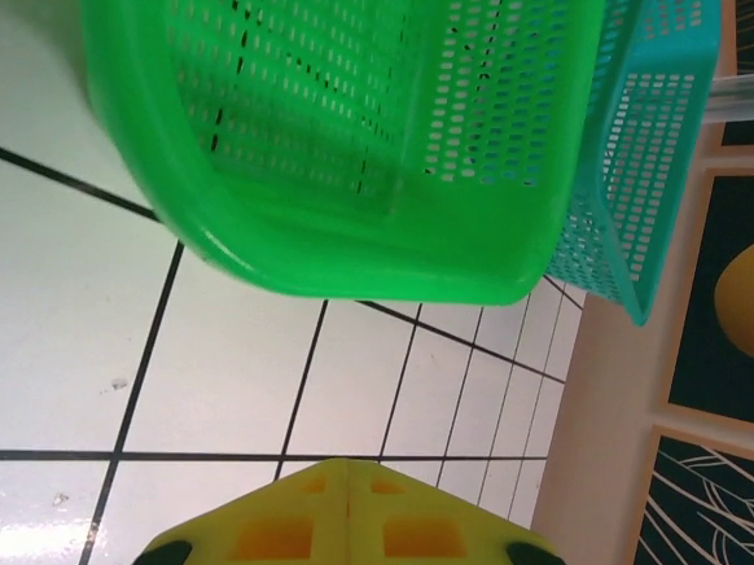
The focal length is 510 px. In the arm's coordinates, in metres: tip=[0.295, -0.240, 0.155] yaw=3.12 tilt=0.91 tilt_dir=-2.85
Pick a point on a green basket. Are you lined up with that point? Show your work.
Green basket: at (341, 140)
Going straight down, the gripper lands at: (38, 341)
Error right in the image ~ 0.159 m
Error up in the image ~ 0.078 m
Image right, in the arm's axes = (cos(yaw), sin(yaw)) = (cos(3.12), sin(3.12)) = (-1.000, 0.022)
Image up, in the arm's axes = (-sin(yaw), cos(yaw)) = (-0.022, -1.000)
Move = error right * image right + error up * image up = 0.159 * (-1.000, 0.022) + 0.078 * (-0.022, -1.000) = (-0.161, -0.075) m
Goal = tip + move = (0.295, -0.240) + (-0.161, -0.075) = (0.134, -0.315) m
Distance to move = sqrt((-0.161)**2 + (-0.075)**2) = 0.178 m
Lined up (within 0.02 m)? 0.178 >= 0.02, so no
